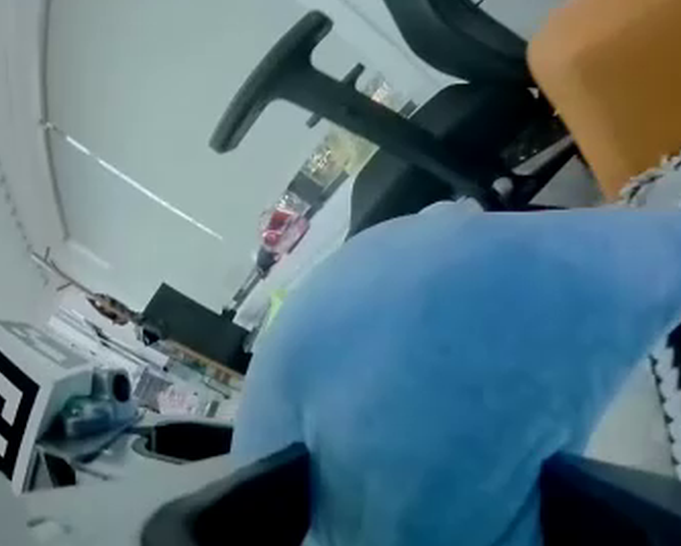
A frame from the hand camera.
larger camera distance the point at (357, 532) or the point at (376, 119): The point at (376, 119)
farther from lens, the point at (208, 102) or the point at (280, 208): The point at (280, 208)
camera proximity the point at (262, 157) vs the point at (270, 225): The point at (262, 157)
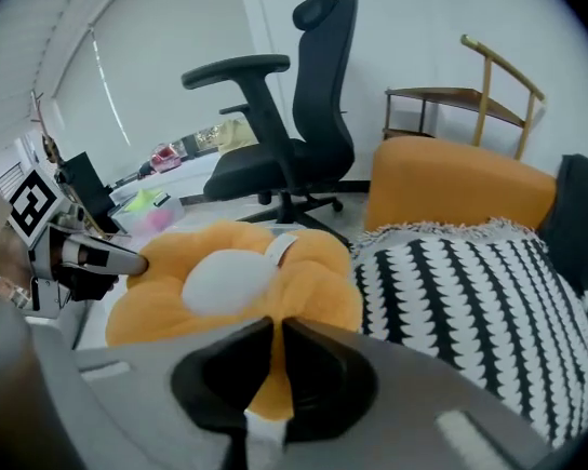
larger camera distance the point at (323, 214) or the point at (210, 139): The point at (210, 139)
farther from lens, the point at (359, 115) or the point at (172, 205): The point at (172, 205)
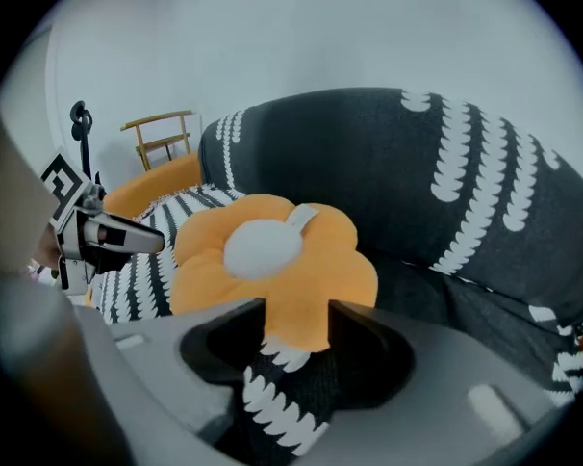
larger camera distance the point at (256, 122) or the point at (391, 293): The point at (256, 122)
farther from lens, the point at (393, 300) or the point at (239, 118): The point at (239, 118)
